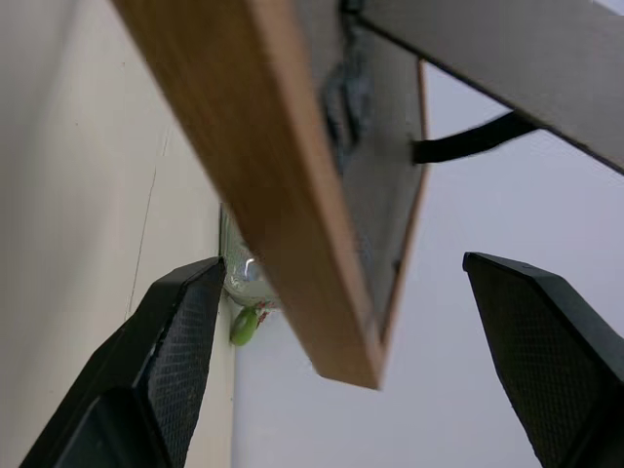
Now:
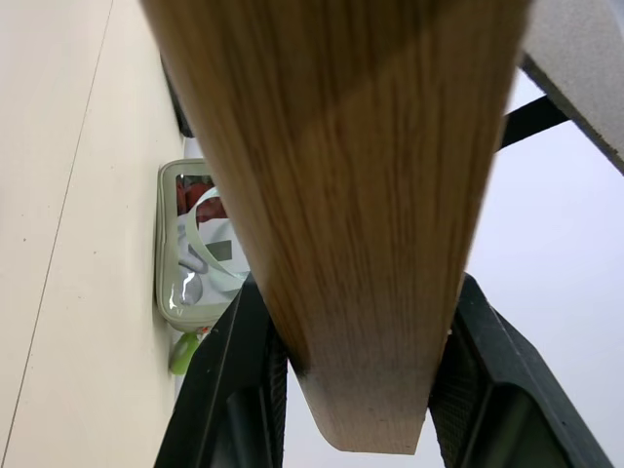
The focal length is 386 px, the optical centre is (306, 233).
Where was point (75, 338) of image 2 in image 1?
hidden
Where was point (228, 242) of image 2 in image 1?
hidden
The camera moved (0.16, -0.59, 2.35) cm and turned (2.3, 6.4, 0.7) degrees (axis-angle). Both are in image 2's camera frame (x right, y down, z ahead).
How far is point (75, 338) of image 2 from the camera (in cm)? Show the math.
Match in image 1: hidden, so can't triangulate
Estimated depth ≈ 27.5 cm
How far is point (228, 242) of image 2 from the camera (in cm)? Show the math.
Match in image 1: hidden, so can't triangulate
Estimated depth ≈ 50.0 cm
